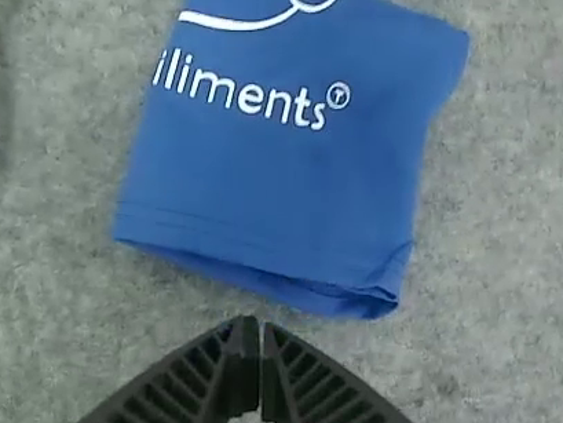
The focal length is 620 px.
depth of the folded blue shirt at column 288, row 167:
11.2 inches
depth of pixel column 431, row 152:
13.2 inches
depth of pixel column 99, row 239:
11.3 inches
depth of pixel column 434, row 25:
12.3 inches
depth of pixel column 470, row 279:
12.9 inches
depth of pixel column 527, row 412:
12.7 inches
